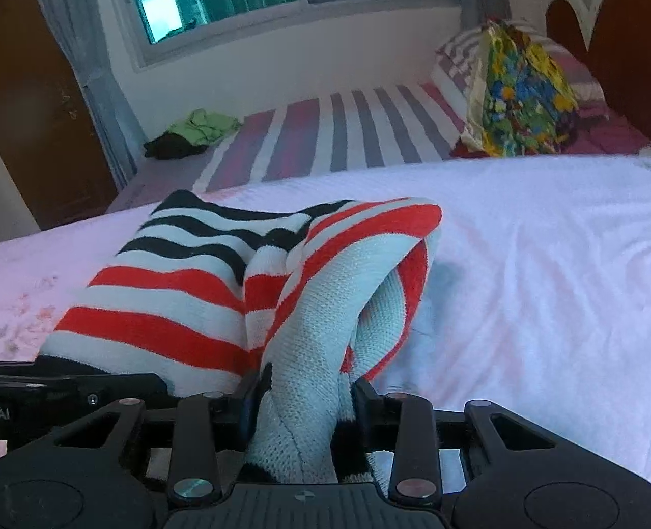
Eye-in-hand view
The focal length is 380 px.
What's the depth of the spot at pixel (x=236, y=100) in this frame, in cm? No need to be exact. About 168 centimetres
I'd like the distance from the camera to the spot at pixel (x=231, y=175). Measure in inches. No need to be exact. About 46 inches
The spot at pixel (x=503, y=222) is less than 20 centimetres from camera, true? No
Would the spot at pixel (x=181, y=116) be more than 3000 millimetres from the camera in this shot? No
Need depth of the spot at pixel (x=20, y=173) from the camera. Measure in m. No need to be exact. About 1.75 metres
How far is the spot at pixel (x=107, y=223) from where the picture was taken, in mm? About 468 millimetres
